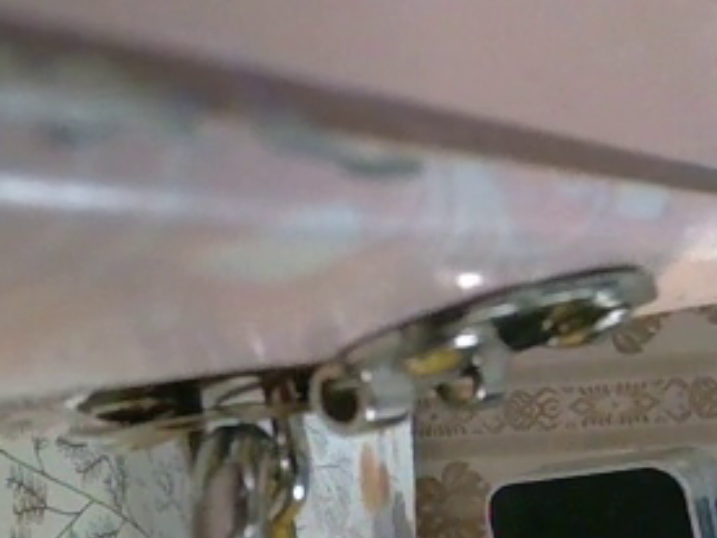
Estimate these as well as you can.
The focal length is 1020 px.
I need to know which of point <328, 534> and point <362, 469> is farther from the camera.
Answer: point <362, 469>
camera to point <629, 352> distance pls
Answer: 0.770 meters
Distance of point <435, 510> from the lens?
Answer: 0.774 meters
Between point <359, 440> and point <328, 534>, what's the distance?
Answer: 0.088 meters
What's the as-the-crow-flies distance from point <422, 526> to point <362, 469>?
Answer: 0.209 meters
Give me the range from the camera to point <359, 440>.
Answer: 0.587 meters
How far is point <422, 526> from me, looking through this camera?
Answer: 0.773 meters
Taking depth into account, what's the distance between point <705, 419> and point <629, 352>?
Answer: 0.072 meters
